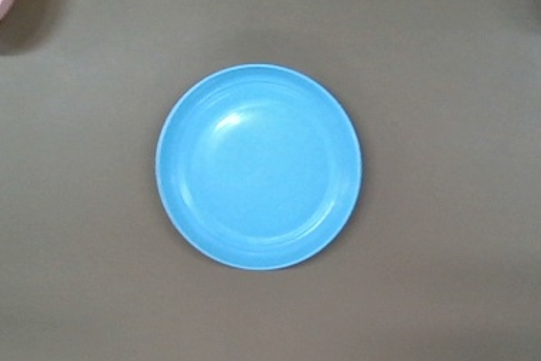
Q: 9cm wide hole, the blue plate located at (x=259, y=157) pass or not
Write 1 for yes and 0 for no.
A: 0
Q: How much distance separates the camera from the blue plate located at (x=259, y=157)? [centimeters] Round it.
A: 55cm, roughly.
